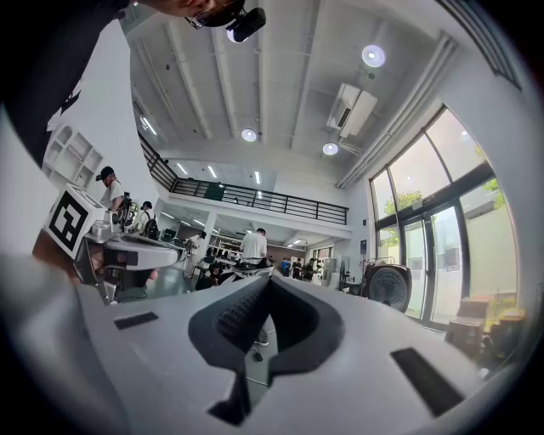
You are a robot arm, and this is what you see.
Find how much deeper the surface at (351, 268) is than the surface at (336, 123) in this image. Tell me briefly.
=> 1.12 metres.
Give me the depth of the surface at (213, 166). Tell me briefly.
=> 6.42 metres or so.
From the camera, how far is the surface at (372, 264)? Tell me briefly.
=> Approximately 2.80 metres.
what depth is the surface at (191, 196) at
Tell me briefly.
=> Depth: 4.69 metres.
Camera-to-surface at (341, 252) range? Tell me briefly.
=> Close to 4.92 metres.
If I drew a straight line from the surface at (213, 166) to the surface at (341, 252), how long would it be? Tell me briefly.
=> Straight line: 7.62 metres.
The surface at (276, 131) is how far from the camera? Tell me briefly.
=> Estimated at 4.87 metres.
